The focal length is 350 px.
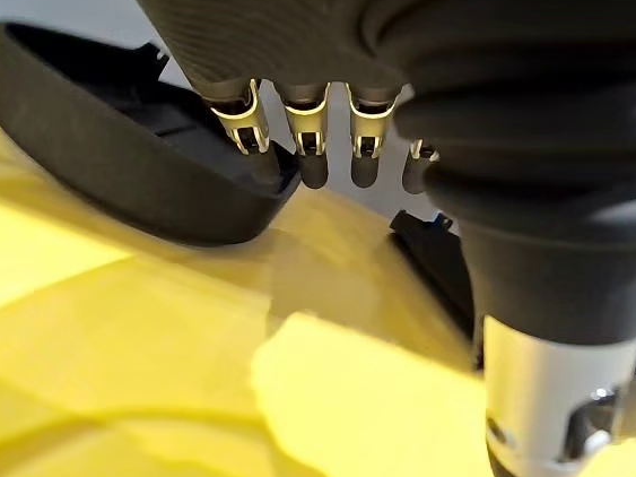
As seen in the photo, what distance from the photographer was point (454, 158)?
58 mm

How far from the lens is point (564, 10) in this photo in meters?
0.040

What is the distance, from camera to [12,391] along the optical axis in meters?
0.080

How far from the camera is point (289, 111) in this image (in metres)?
0.156

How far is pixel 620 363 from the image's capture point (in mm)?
58

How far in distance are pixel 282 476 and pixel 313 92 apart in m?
0.132

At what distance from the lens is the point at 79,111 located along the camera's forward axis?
148mm

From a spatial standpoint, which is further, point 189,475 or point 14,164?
point 14,164

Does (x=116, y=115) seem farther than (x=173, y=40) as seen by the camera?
Yes

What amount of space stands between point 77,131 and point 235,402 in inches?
4.94

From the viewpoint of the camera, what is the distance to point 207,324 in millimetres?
129

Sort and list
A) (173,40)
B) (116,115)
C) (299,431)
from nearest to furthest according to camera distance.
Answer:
(173,40) < (299,431) < (116,115)

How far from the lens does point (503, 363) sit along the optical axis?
0.217 feet

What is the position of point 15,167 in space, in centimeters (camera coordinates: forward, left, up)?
(15.7, 12.8, 2.9)

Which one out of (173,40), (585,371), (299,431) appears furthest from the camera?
(299,431)

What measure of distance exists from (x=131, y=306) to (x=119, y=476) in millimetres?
57

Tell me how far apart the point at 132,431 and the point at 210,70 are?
89 mm

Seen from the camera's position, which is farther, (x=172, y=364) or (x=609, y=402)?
(x=172, y=364)

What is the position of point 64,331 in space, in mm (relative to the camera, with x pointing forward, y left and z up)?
(101, 71, -26)

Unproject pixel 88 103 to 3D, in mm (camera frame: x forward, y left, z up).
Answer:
(147, 90, 53)

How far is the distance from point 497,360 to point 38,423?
0.099m

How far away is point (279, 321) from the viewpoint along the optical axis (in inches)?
5.94
